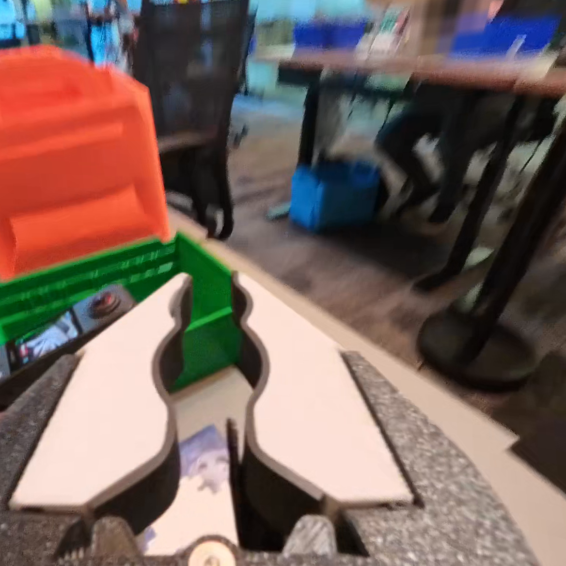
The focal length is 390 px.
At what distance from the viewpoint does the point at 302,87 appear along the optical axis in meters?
2.010

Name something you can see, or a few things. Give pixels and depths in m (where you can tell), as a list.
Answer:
- green bin (205, 319)
- blue-and-white scrap (205, 460): 0.382 m

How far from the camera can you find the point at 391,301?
1863 mm

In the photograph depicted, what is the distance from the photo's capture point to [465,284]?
6.629ft

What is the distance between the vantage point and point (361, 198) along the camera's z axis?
2.355m

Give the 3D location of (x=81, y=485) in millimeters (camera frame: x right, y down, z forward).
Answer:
(-34, 34, 58)

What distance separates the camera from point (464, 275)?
208.6 centimetres

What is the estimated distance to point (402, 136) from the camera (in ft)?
7.632

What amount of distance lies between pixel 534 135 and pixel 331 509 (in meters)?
1.973

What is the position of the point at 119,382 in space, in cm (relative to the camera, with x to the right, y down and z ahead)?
(-3.6, 2.2, 7.9)

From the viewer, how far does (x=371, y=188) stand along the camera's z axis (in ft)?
7.674

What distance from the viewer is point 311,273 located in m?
2.017

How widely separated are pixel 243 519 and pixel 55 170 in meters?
0.495
